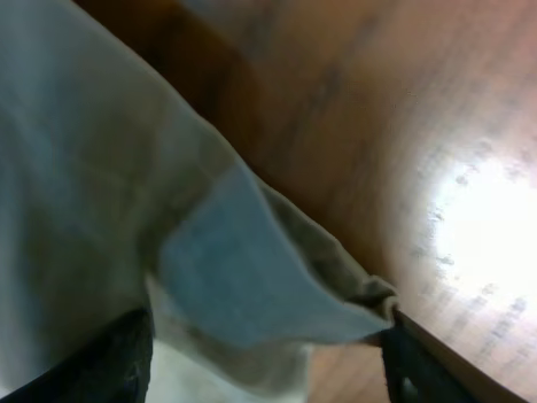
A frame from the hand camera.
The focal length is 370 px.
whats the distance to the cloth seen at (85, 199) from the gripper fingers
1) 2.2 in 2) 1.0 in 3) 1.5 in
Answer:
1
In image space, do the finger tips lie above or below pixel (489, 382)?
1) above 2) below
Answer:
1
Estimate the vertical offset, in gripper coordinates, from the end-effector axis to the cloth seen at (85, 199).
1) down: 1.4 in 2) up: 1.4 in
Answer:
2
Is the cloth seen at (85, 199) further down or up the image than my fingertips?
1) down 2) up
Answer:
2
